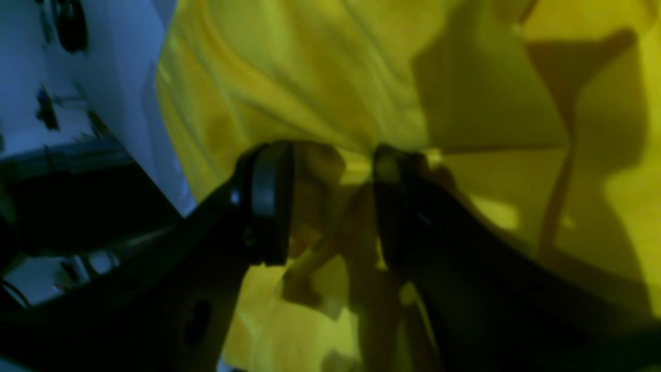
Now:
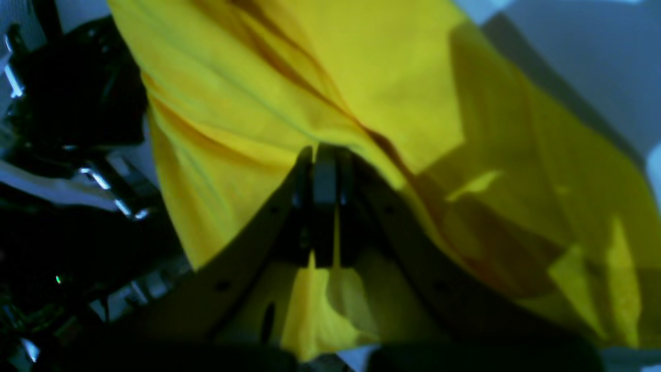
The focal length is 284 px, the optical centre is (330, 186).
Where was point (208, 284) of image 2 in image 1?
on the gripper
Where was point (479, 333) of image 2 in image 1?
on the gripper
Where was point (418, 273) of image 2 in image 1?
on the gripper
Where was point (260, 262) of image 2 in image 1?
on the gripper
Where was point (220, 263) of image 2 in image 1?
on the gripper
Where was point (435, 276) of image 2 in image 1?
on the gripper
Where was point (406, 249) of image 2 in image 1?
on the gripper
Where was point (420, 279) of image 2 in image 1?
on the gripper
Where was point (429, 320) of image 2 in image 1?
on the gripper
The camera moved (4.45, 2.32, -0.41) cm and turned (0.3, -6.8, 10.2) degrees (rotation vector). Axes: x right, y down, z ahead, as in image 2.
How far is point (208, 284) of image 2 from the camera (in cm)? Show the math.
Match in image 1: it moves with the camera, so can't triangulate
Depth ≈ 5.9 cm
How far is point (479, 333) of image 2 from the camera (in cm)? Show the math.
Match in image 1: it moves with the camera, so can't triangulate
Depth ≈ 4.8 cm
